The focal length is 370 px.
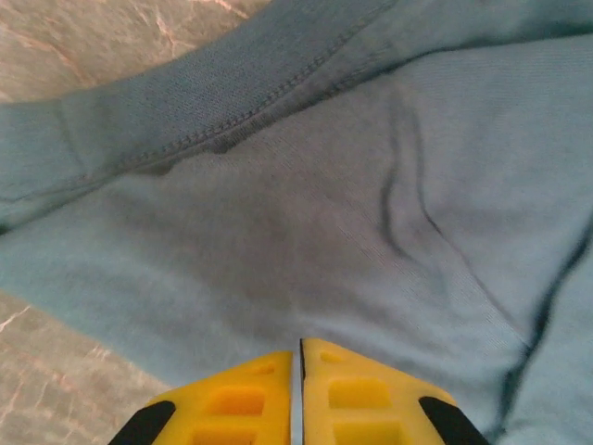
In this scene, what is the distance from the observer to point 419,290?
0.113 meters

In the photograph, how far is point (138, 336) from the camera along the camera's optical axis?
11.3 centimetres

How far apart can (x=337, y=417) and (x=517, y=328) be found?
0.318ft

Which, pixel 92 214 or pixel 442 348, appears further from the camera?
pixel 442 348

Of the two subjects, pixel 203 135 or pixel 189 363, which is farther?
pixel 189 363

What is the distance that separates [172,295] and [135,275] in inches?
0.47

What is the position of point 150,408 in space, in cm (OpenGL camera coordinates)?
(-2.5, -3.2, -6.3)

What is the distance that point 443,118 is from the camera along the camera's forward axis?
0.336 feet

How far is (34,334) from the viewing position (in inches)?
4.44

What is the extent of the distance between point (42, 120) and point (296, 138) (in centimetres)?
6.2

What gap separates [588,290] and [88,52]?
0.163 meters

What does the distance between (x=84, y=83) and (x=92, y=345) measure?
0.262ft

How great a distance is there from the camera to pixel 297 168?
0.325 ft

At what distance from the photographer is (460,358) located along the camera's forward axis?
0.417 feet

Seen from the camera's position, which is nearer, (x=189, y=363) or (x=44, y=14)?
(x=44, y=14)

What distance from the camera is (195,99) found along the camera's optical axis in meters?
0.089

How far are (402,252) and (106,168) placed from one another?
8.6cm

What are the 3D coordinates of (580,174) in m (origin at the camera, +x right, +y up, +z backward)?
(0.087, 0.015, -0.109)

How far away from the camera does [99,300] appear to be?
10.6cm

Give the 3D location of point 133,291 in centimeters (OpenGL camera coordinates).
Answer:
(-4.6, -2.0, -10.6)

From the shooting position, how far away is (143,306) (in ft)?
0.354
